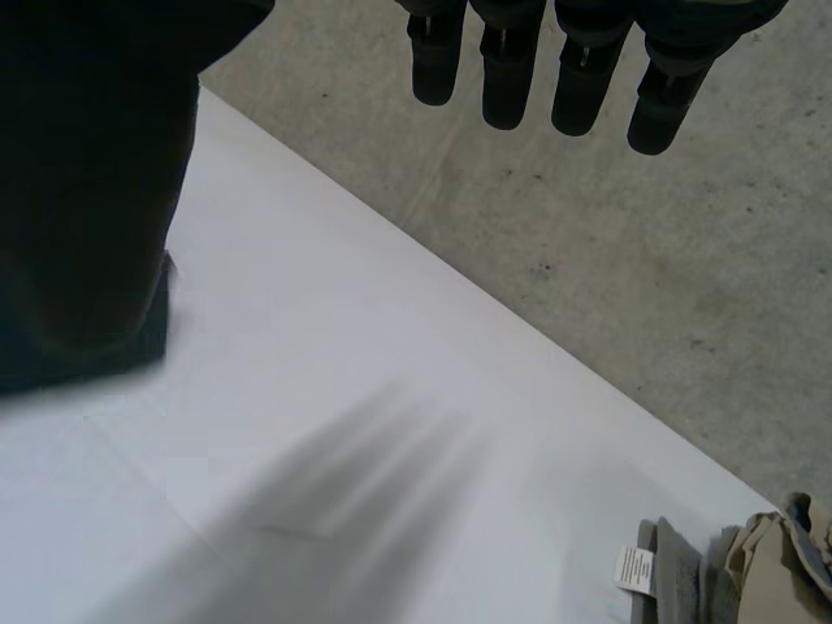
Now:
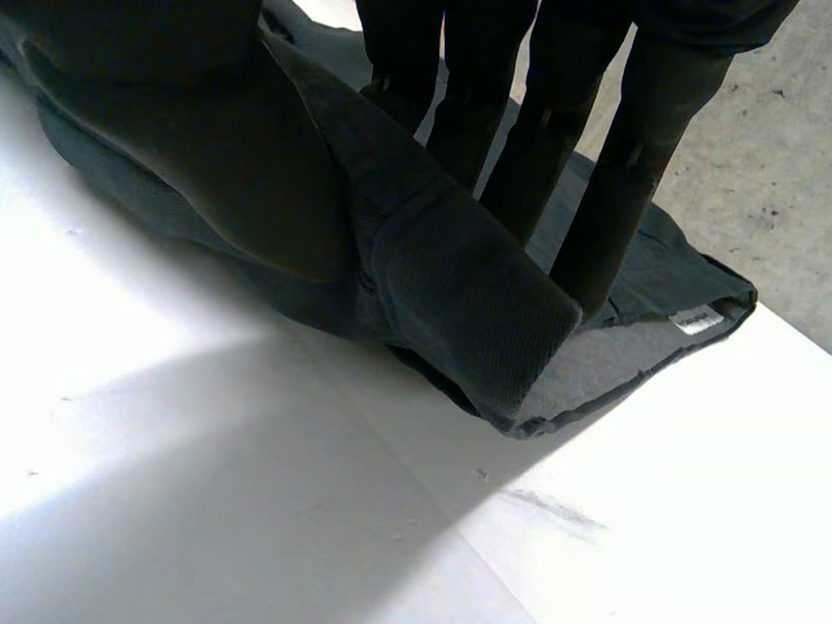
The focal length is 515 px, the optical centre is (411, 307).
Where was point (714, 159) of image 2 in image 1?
[502, 226]
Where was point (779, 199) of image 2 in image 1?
[549, 257]
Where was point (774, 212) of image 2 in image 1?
[547, 267]
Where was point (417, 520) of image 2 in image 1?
[192, 556]
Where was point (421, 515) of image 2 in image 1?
[196, 553]
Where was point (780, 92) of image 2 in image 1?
[539, 177]
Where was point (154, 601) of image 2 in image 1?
out of view
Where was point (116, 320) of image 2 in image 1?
out of view
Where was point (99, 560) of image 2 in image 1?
out of view
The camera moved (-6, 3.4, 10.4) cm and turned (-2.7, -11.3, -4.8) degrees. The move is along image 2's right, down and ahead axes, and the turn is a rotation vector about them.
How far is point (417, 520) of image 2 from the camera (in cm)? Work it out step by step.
Same point in image 1: (192, 556)
Lens distortion: small
With the camera's turn undone = (192, 556) rotated by (2.7, 11.3, 4.8) degrees = (290, 499)
Disparity in x = 290 - 417 = -127 px
Pixels from centre = 290 - 411 = -121 px
Depth = (focal length * move right - pixels from centre * move ahead) / disparity = (515 * (-6) - (-121) * 10.4) / (-127) = (-3090 - (-1258.4)) / (-127) = -1831.6 / (-127) = 14.4 cm
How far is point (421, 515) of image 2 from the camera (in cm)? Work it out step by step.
Same point in image 1: (196, 553)
Lens distortion: small
With the camera's turn undone = (196, 553) rotated by (2.7, 11.3, 4.8) degrees = (294, 497)
Disparity in x = 294 - 421 = -127 px
Pixels from centre = 294 - 411 = -117 px
Depth = (focal length * move right - pixels from centre * move ahead) / disparity = (515 * (-6) - (-117) * 10.4) / (-127) = (-3090 - (-1216.8)) / (-127) = -1873.2 / (-127) = 14.7 cm
